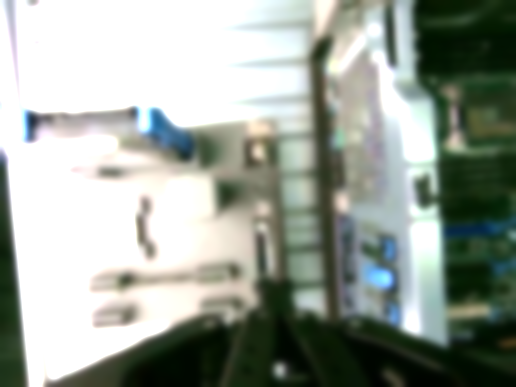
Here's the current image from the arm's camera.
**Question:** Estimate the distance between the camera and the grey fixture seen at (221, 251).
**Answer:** 332 millimetres

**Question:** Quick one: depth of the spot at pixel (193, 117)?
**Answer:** 334 millimetres

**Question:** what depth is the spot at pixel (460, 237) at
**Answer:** 325 millimetres

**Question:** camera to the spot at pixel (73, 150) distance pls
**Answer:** 189 millimetres

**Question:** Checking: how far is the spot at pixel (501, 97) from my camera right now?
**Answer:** 320 millimetres

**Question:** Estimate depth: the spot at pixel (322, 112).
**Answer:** 320 millimetres

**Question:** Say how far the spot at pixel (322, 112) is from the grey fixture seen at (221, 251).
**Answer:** 175 millimetres

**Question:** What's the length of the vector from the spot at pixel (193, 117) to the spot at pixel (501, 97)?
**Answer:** 317 millimetres

